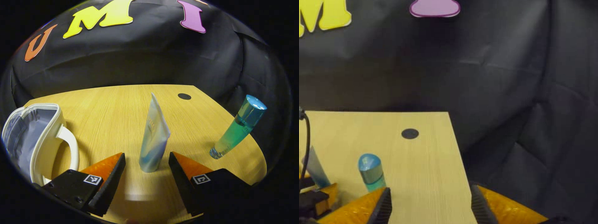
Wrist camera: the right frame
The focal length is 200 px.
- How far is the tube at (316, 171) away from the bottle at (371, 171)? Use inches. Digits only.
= 5.9
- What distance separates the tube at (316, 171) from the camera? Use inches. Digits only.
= 11.6
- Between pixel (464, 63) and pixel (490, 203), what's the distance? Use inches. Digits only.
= 24.4
